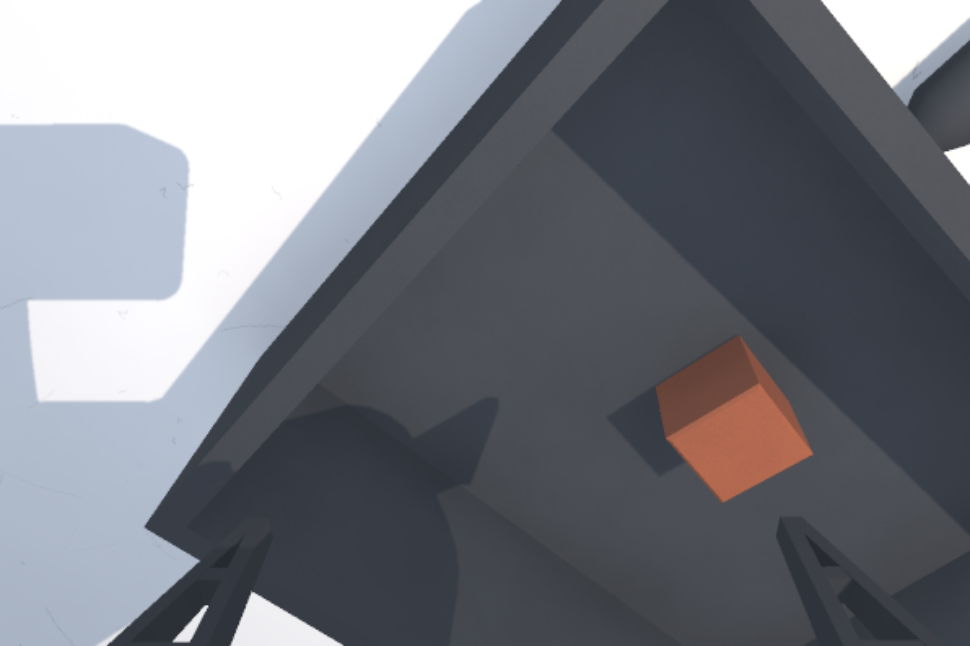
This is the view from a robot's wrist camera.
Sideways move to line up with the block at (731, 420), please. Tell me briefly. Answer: My estimate is 2.5 inches to the right.
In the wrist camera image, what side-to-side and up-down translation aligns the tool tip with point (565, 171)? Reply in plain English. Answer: 0.5 inches to the right and 1.4 inches up in the end effector's frame.
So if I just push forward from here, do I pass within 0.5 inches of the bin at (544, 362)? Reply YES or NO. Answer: NO
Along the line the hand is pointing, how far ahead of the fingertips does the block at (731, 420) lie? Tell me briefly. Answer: Looks like 3.4 inches.
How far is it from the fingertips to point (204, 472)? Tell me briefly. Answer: 3.5 inches from the fingertips.
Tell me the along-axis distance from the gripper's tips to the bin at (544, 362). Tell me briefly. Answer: 4.8 inches forward.
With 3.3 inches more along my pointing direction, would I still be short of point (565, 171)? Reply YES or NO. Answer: YES
